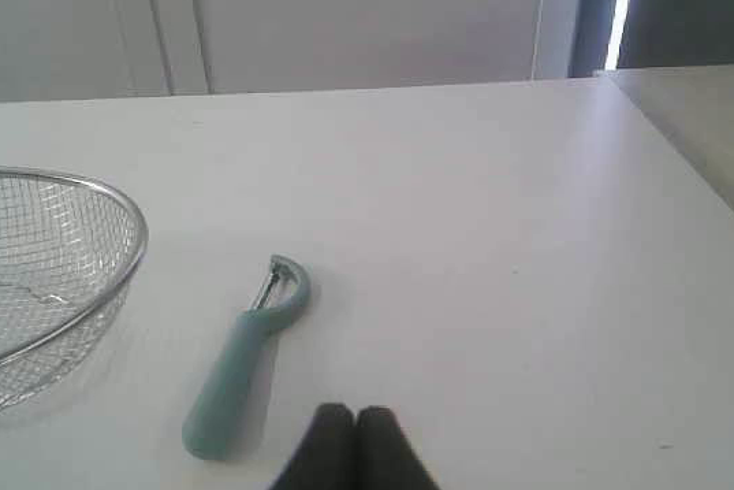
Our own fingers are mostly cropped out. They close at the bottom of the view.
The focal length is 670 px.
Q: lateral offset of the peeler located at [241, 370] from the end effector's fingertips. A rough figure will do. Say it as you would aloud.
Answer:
left by fifty-nine millimetres
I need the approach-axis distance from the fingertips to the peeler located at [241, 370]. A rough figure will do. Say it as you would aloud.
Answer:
two hundred fourteen millimetres
